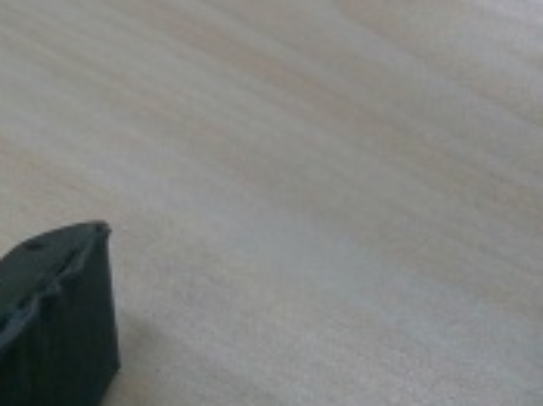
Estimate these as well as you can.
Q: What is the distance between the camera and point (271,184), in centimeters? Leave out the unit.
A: 12
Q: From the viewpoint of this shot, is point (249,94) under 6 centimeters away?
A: No
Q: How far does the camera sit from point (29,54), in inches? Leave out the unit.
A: 5
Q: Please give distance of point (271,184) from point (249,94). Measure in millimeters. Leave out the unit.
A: 20
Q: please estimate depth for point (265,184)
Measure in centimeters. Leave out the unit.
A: 12
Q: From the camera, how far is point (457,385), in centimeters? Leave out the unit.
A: 10
